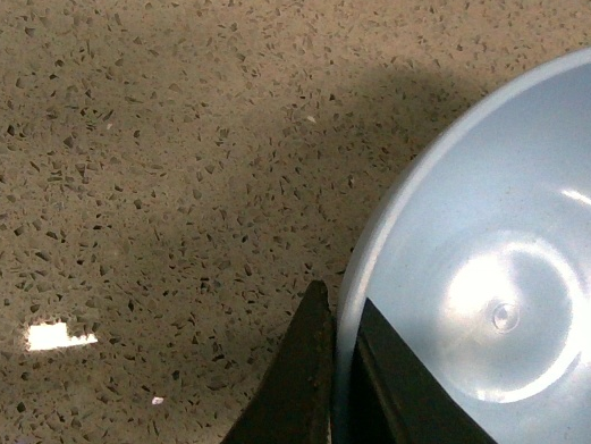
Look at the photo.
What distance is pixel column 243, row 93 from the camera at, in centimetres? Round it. Maybe 14 cm.
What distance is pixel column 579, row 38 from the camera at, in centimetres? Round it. Maybe 20 cm.
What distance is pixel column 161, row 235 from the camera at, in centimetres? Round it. Maybe 13 cm.
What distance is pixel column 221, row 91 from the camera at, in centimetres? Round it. Maybe 14 cm.
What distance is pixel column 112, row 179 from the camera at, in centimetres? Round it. Maybe 13 cm.
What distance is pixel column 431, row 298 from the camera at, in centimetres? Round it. Maybe 13 cm.
